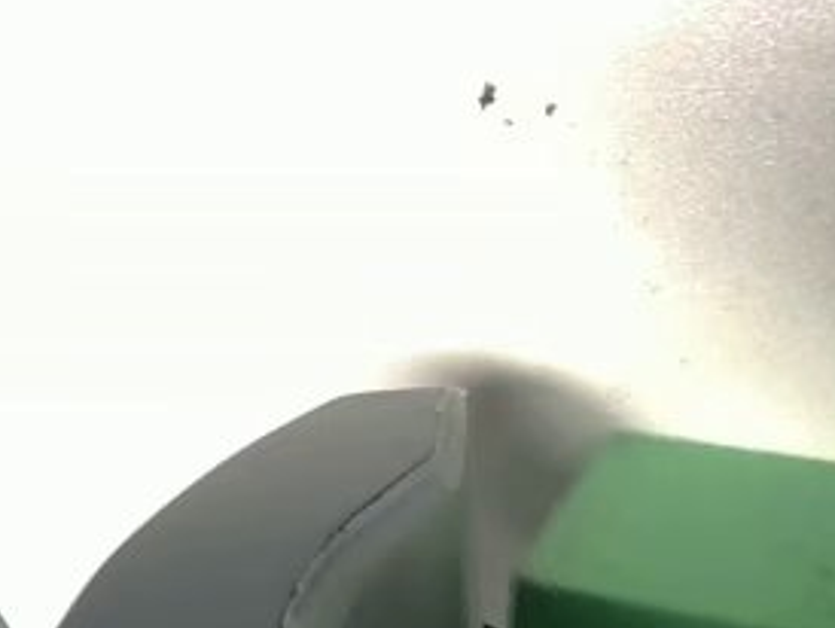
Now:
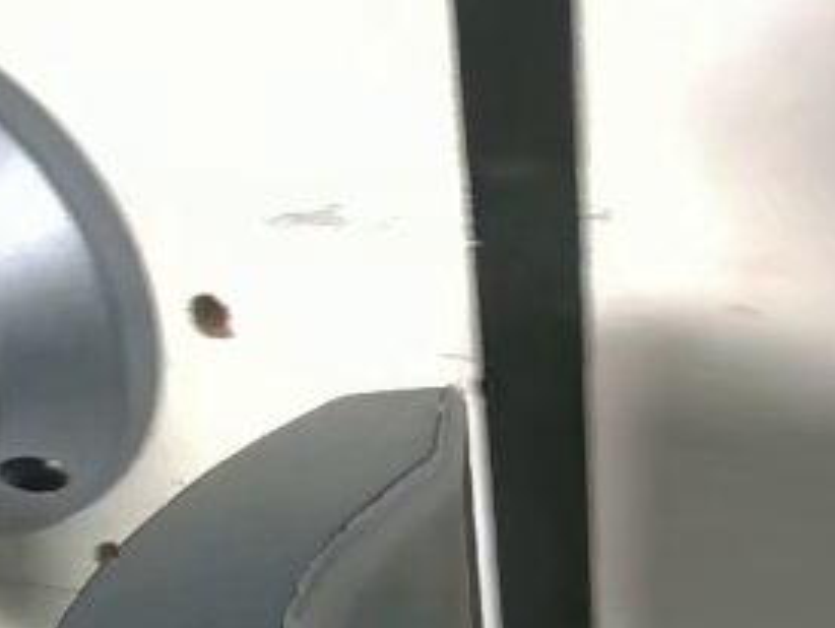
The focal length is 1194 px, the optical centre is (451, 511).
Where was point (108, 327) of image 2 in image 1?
out of view
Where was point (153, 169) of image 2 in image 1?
out of view
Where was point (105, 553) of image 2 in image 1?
out of view
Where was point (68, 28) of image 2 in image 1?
[38, 568]
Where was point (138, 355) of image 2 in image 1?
out of view
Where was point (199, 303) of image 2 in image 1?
out of view
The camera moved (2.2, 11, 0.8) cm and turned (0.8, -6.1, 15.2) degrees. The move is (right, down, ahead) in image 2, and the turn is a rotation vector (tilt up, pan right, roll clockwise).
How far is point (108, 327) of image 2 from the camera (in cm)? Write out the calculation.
Same point in image 1: out of view, so can't triangulate
Estimated depth ≈ 21.8 cm
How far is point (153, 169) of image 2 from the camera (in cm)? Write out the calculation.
Same point in image 1: out of view, so can't triangulate
Estimated depth ≈ 21.0 cm
